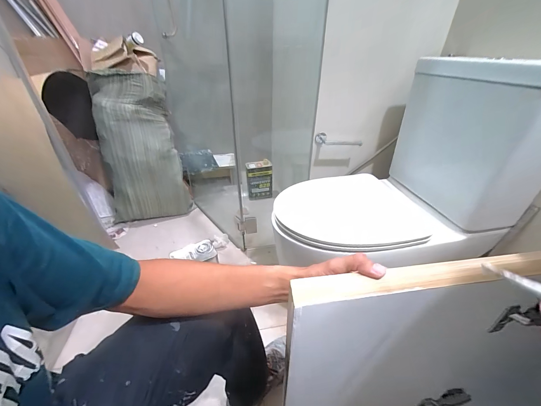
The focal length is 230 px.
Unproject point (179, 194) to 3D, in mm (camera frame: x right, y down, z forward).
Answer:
(-575, -51, 1474)

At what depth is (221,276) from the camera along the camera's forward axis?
0.346 m

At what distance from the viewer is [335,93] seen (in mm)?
922

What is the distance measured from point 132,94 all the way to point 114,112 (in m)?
0.169

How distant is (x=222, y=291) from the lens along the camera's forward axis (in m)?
0.338

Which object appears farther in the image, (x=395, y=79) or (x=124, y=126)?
(x=124, y=126)

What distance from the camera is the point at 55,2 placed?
1433 mm

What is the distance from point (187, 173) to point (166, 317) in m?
1.438

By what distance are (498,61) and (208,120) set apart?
63.43 inches

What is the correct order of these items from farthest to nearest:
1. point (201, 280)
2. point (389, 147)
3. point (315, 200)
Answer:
point (389, 147) > point (315, 200) > point (201, 280)

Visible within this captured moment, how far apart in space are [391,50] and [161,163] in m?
1.239

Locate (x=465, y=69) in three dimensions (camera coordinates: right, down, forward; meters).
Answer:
(0.486, -0.332, 0.585)

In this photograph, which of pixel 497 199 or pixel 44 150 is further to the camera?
pixel 44 150

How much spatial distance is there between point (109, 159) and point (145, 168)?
0.626 feet

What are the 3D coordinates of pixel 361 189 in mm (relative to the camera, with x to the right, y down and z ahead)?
(332, -50, 852)

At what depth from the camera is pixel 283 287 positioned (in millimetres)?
330

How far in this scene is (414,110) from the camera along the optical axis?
30.87 inches

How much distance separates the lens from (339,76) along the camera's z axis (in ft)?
2.818

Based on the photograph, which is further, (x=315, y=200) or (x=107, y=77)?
(x=107, y=77)

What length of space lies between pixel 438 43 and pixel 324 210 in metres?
0.681

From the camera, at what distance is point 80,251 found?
282 mm

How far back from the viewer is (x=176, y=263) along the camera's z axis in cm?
36.3

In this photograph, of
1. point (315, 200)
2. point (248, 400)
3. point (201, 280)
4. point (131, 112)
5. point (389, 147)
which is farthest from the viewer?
point (131, 112)
